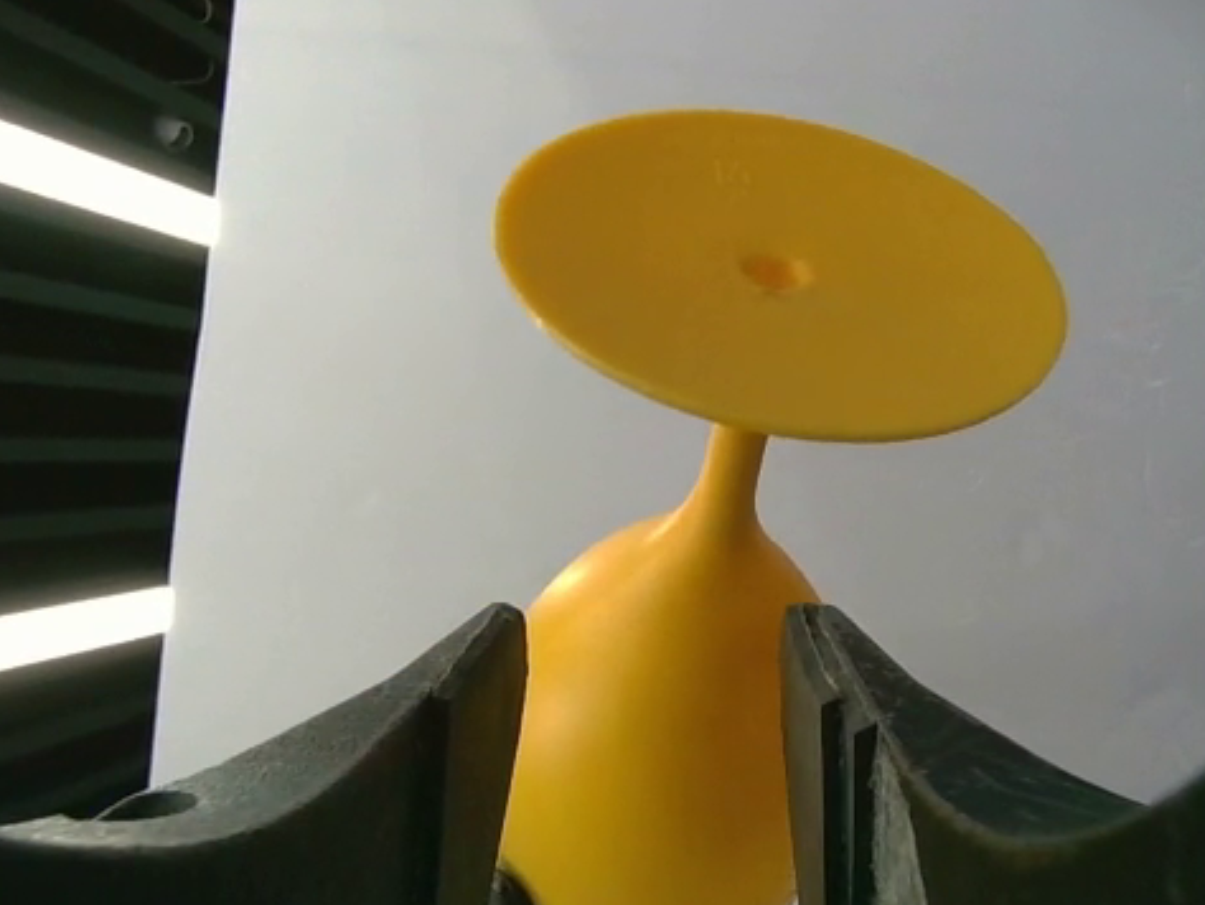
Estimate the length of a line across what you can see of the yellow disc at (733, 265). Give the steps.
Real span ≈ 7.2 cm
Endpoints: (498, 206), (1060, 347)
Span in the image = √((1060 − 498)² + (347 − 206)²) = 579 px
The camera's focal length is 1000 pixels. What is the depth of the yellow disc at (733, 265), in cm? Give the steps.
Distance = focal length × real span / span in the image = 1000 × 7.2 / 579 = 12.4 cm
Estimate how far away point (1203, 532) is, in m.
0.540
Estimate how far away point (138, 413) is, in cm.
220.0
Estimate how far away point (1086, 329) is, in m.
0.544
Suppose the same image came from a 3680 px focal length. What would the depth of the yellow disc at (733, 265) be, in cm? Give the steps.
Distance = focal length × real span / span in the image = 3680 × 7.2 / 579 = 45.8 cm
